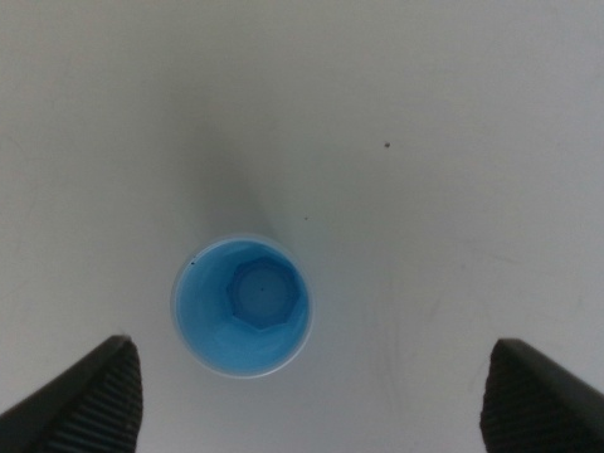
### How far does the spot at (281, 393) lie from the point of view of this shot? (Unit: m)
0.344m.

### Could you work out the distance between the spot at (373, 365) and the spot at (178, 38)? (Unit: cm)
23.7cm.

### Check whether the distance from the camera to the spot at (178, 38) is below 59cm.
Yep.

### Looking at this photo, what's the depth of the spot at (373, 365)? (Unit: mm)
342mm.

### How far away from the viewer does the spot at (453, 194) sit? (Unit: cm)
34.6cm.

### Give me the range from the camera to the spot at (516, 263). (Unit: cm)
34.2cm.

